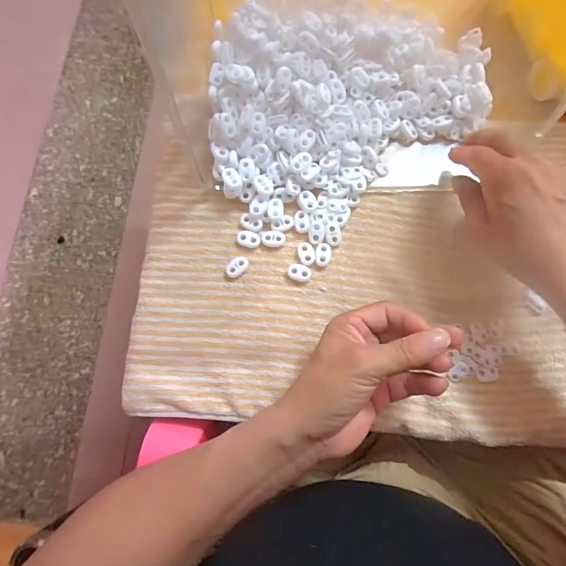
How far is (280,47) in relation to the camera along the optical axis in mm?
351

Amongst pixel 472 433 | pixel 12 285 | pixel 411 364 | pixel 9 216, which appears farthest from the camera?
pixel 9 216

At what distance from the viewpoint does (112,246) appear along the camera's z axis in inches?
36.59

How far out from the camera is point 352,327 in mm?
296

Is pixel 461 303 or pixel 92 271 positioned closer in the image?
pixel 461 303

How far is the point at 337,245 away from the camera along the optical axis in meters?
0.369

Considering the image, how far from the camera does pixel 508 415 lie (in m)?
0.332

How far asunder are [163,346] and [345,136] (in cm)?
25.9

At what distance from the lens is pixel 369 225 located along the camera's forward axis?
374 millimetres

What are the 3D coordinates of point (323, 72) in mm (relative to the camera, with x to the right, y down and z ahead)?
(38, -198, 359)

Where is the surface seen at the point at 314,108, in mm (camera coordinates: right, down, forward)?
(29, -162, 356)

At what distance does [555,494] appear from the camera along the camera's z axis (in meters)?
0.369

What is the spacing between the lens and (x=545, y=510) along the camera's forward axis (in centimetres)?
36.7

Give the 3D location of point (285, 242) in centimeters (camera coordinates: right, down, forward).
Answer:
(0.3, -3.9, 37.2)

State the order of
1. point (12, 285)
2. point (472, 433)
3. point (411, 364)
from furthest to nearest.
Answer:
1. point (12, 285)
2. point (472, 433)
3. point (411, 364)

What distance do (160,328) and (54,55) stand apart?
45.75 inches

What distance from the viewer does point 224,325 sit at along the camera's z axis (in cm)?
36.0

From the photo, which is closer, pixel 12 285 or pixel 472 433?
pixel 472 433

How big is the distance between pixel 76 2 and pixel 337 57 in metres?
1.250

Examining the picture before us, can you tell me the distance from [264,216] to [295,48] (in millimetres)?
158

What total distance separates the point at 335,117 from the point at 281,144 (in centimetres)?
5.8

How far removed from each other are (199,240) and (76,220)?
69.3 centimetres
